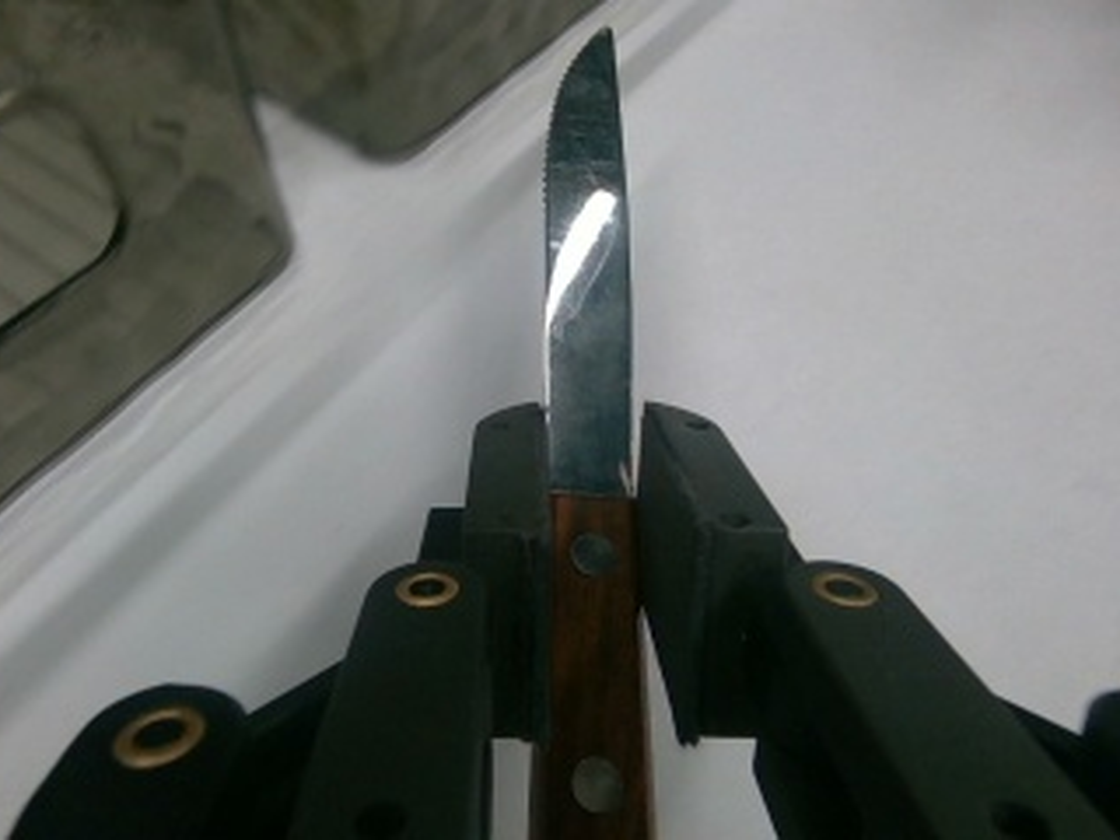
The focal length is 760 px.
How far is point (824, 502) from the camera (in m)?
0.145
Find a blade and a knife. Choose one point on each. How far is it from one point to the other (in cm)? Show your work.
Blade: at (589, 428), depth ≈ 9.7 cm
Knife: at (589, 761), depth ≈ 7.8 cm
Gap across the image ≈ 3.4 cm
Depth gap = 9.7 - 7.8 = 1.9 cm
Straight-line distance = √(gap across the image² + depth gap²) = √(3.4² + 1.9²) = 3.9 cm
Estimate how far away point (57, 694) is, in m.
0.124
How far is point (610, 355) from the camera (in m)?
0.104
